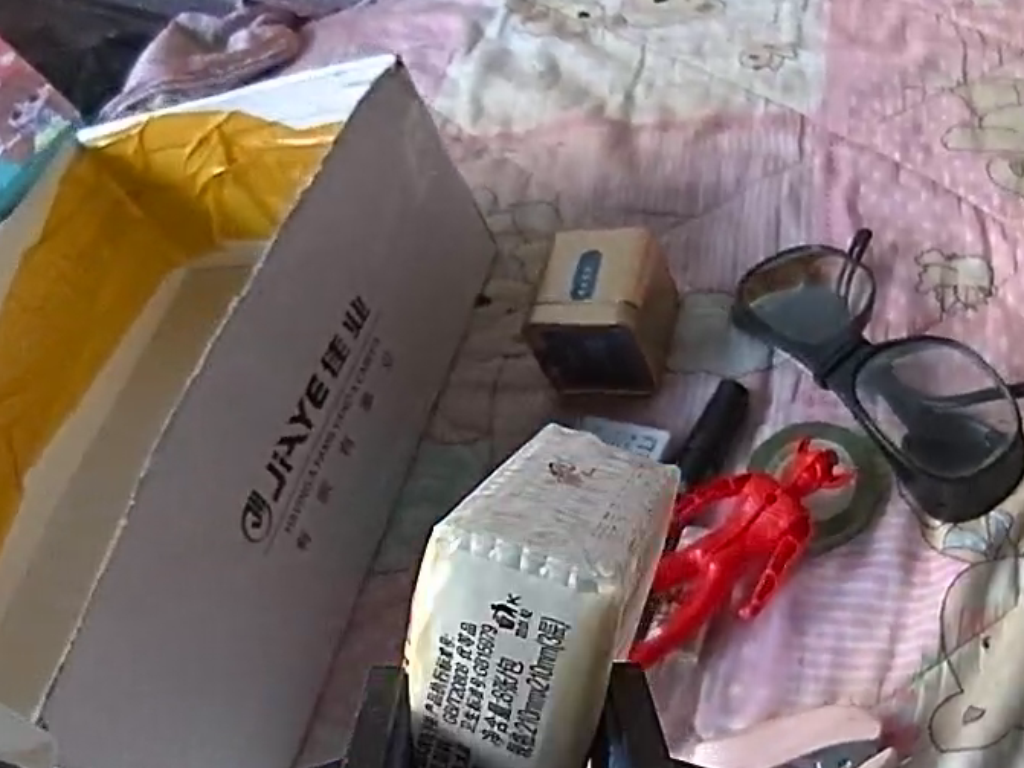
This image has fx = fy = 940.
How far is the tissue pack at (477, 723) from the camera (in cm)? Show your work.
Physical size ≈ 2.2 cm
Edge pixels: (409, 699), (587, 763)
Size in pixels = √((587 - 409)² + (763 - 699)²) = 189 px
Distance from the camera = focal length × physical size / size in pixels = 940 × 2.2 / 189 = 10.9 cm
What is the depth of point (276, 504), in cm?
32.7
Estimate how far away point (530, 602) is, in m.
0.10
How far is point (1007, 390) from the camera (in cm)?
29.6
